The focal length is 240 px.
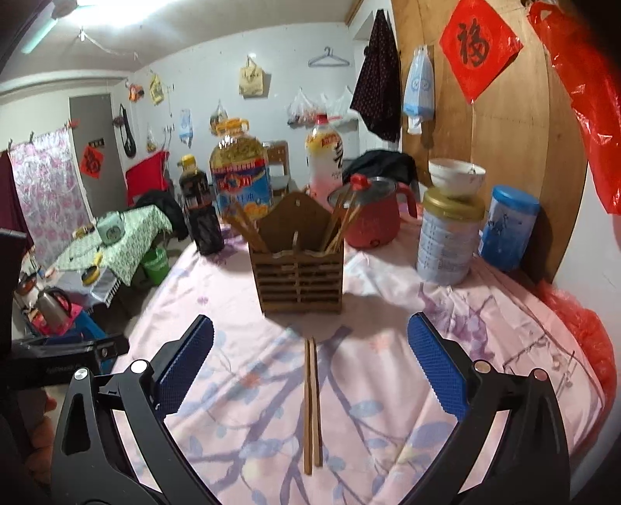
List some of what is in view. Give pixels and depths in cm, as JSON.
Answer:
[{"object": "blue canister", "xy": [509, 229], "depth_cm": 38.7}, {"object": "drink bottle", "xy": [324, 155], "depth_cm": 59.2}, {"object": "pink floral tablecloth", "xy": [241, 389], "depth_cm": 28.5}, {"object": "slatted wooden utensil holder", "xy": [299, 272], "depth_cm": 37.3}, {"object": "dark sauce bottle", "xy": [200, 218], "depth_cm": 55.9}, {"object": "large oil jug", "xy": [241, 183], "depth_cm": 59.9}]

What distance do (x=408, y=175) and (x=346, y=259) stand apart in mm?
807

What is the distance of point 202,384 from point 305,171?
8.383 ft

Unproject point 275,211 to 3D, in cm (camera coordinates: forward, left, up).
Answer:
(39.1, 6.0, 6.2)

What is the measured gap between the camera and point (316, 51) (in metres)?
1.876

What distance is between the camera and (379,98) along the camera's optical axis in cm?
107.7

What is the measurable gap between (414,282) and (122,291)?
7.301 feet

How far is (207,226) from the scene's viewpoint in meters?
0.577

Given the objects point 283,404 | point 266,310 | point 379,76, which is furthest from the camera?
point 379,76

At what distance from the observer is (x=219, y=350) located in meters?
0.346

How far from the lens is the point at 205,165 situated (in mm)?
2488

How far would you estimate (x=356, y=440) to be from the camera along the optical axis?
0.214 m

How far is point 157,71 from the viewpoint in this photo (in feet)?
5.884

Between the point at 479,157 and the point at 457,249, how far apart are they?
430mm

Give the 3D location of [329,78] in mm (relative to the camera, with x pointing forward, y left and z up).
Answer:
(2044, -190, 1783)

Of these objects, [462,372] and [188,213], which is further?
[188,213]

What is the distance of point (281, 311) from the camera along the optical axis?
0.419 meters

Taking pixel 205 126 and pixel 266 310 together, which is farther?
pixel 205 126
